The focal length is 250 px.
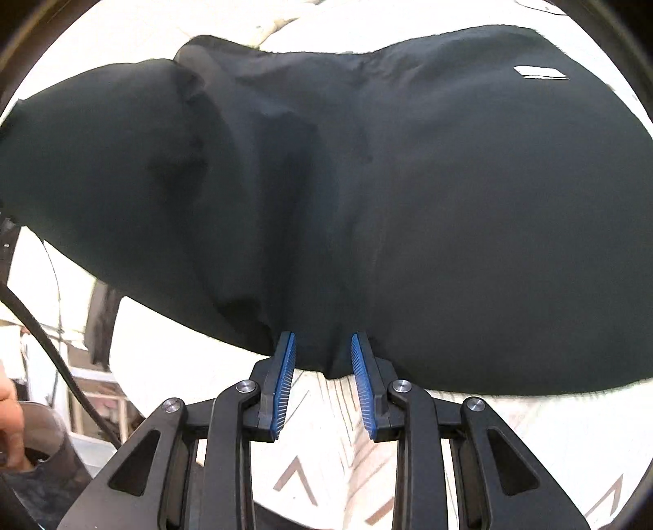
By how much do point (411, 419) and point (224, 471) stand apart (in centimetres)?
5.1

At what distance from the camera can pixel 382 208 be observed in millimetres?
128

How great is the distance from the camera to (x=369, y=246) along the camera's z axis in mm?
126

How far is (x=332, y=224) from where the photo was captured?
131mm

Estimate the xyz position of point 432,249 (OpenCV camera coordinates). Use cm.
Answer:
(5.3, -1.2, 11.6)

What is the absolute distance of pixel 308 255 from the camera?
131 mm

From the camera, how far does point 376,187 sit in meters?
0.130

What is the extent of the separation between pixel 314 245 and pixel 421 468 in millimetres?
109

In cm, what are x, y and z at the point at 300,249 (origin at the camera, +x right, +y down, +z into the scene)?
(-1.2, -1.3, 13.1)

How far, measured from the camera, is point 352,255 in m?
0.128

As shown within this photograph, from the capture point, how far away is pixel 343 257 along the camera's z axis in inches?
5.06

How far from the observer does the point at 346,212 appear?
0.130 m

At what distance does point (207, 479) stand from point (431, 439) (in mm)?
57

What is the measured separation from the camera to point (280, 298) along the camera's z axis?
130mm

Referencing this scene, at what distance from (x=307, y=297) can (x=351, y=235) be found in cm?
3.9

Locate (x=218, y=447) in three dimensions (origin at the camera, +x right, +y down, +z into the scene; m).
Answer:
(-0.027, 0.044, 0.050)

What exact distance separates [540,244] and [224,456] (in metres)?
0.156
